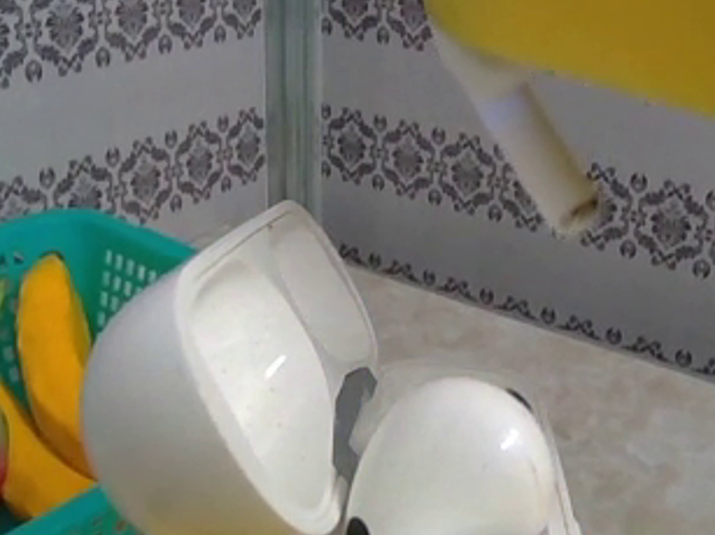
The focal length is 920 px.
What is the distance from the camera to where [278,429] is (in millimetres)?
67

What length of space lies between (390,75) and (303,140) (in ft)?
0.363

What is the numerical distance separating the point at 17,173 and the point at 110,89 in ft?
0.315

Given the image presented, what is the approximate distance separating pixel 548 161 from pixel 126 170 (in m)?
0.673

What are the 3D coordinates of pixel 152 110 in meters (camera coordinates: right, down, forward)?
(-0.160, -0.124, 0.734)

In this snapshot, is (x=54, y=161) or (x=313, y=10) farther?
(x=313, y=10)

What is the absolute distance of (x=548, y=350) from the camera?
0.653 m

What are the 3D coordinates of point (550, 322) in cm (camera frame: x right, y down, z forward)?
(16.6, 4.7, 77.5)

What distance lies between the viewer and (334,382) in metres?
0.083

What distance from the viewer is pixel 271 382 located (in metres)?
0.070

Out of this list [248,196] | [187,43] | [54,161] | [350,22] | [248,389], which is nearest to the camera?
[248,389]

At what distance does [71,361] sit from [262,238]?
43.1cm

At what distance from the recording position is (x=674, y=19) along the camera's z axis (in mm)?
62

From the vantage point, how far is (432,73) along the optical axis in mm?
763

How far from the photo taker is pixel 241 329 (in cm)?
7.1

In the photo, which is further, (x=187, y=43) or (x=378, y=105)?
(x=378, y=105)

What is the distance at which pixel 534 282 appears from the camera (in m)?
0.770

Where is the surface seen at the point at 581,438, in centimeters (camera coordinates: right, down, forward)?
(13.8, 10.5, 55.7)

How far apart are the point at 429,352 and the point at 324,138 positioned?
0.286 m

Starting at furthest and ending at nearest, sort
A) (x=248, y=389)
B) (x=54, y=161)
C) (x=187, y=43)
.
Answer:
(x=187, y=43), (x=54, y=161), (x=248, y=389)

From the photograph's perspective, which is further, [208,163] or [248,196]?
[248,196]

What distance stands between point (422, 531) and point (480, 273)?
745 mm

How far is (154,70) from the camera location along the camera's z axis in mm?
725
